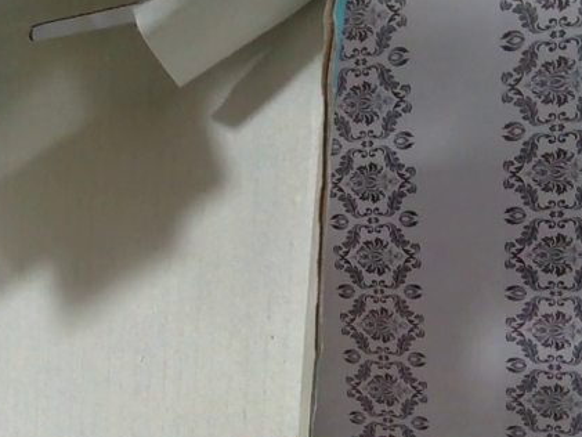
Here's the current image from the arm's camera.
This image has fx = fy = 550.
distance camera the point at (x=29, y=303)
128 millimetres or so.
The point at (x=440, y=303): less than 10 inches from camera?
no
